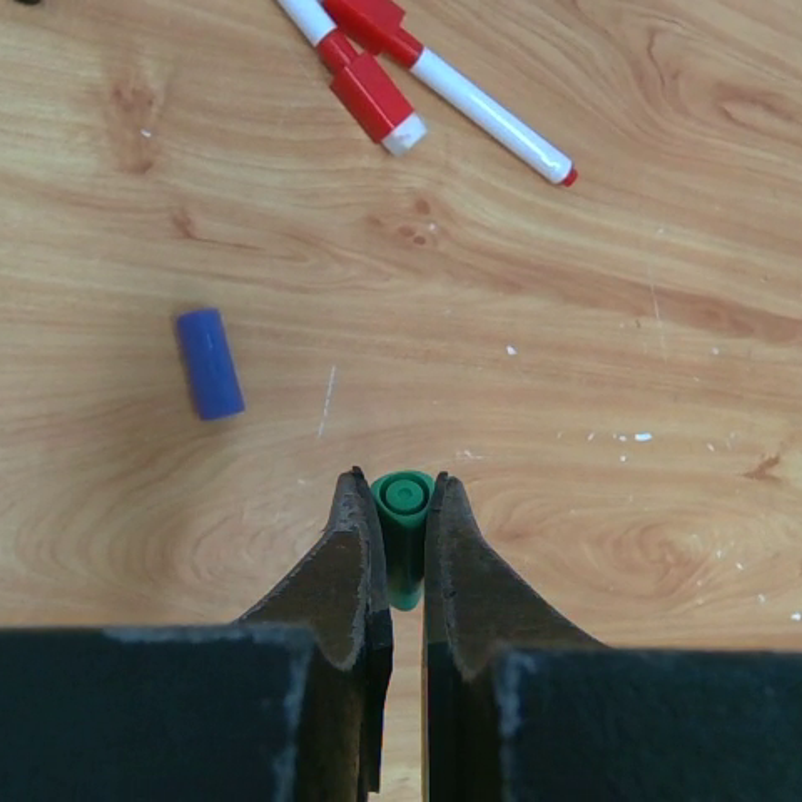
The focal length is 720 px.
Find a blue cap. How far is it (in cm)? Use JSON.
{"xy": [214, 385], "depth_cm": 20.1}
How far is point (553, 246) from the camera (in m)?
0.266
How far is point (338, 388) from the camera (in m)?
0.227
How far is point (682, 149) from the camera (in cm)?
29.7
